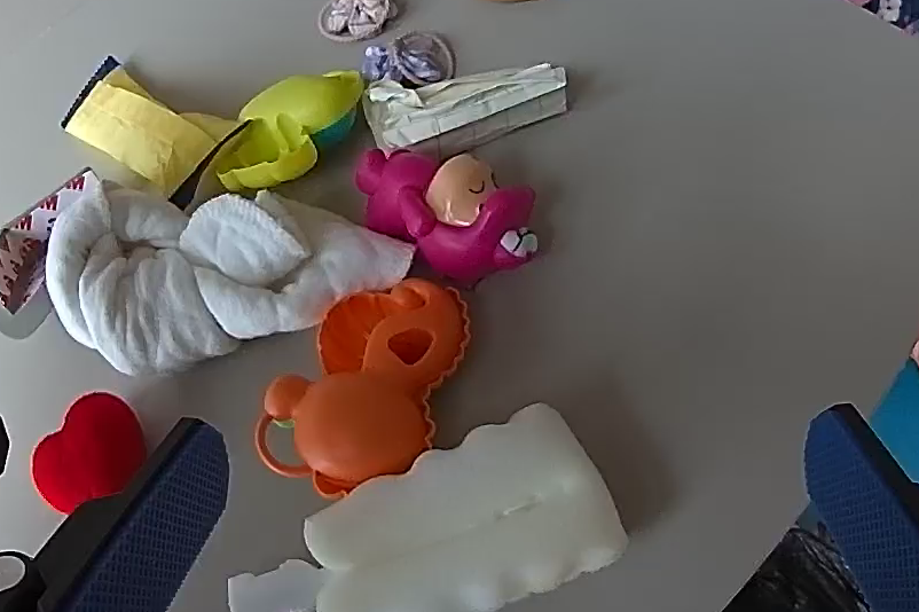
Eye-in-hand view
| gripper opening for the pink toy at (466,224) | 1.5 inches |
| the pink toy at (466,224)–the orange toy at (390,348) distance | 1.9 inches |
